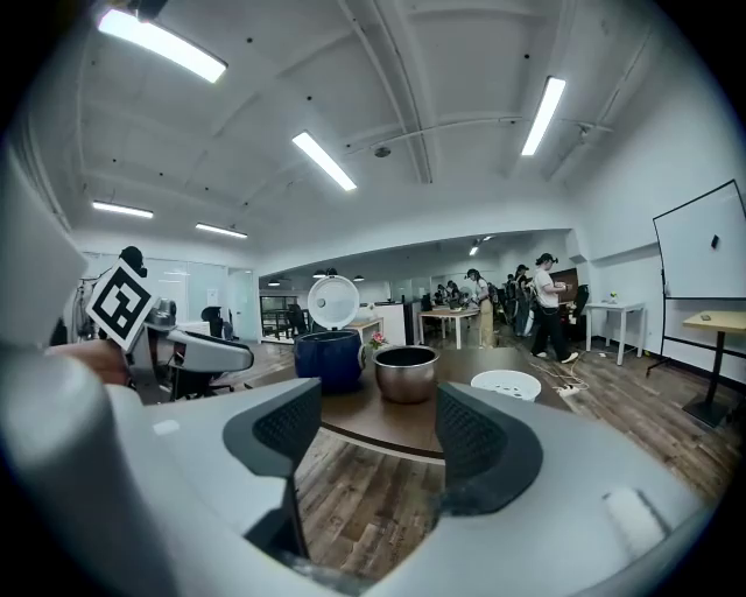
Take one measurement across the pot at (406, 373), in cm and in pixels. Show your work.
Actual size: about 19.1 cm
Opposite edges: (375, 374), (436, 374)
Size in the image = 436 - 375 = 61 px
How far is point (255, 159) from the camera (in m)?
2.295
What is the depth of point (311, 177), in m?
3.023
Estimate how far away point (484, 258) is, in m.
4.557
